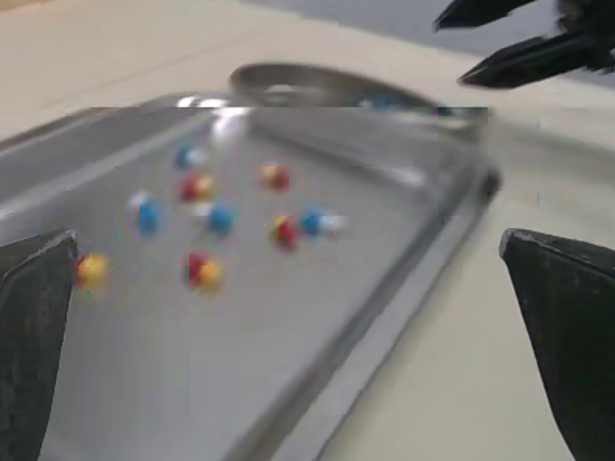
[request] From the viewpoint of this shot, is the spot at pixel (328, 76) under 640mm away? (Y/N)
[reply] Y
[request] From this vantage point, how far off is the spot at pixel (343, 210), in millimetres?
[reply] Approximately 331mm
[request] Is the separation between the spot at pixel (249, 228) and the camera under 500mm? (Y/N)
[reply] Y
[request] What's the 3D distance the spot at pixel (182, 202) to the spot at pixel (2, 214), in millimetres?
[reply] Approximately 88mm
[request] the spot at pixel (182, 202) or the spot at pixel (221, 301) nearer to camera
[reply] The spot at pixel (221, 301)
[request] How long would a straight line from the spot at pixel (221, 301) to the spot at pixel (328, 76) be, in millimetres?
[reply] Approximately 298mm
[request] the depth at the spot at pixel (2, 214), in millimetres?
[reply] Approximately 266mm
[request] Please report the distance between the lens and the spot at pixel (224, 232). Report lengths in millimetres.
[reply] Approximately 293mm
